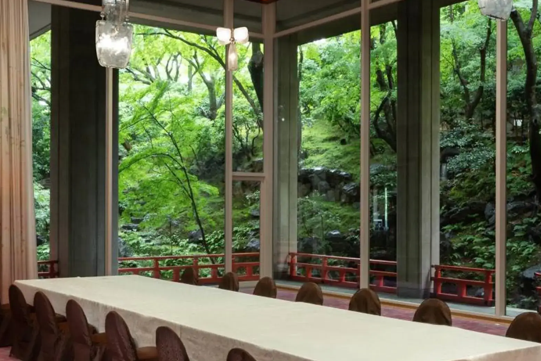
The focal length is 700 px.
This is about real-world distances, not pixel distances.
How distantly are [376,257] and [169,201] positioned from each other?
433cm

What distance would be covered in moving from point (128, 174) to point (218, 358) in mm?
9265

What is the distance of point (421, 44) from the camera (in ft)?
33.5

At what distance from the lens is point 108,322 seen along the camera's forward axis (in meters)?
4.79

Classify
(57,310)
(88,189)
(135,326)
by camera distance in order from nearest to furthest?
(135,326), (57,310), (88,189)

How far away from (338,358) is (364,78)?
24.8ft

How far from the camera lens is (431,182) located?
32.7 feet

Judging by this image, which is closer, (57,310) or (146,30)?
(57,310)

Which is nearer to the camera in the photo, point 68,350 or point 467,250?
point 68,350

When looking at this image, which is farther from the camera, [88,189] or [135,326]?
[88,189]

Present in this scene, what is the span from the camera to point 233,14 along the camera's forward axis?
12.3 meters

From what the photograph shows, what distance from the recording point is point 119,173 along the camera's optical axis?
40.2 feet

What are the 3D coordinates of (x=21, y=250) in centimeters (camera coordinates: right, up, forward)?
(-359, -101, 982)

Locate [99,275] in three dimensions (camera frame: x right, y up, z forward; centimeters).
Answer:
(-257, -143, 1032)

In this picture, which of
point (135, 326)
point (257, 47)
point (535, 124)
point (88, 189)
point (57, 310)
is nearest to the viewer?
point (135, 326)

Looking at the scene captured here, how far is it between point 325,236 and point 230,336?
7.14 metres

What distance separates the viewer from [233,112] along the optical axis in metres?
12.2

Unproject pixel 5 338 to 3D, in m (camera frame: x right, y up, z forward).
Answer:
(-2.77, -1.65, 7.08)

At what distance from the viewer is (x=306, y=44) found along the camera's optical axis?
1205cm

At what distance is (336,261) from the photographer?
37.1 ft

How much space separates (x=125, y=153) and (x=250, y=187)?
2.69 m

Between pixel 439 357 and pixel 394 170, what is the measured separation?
21.7ft

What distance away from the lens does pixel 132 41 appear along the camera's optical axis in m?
7.03
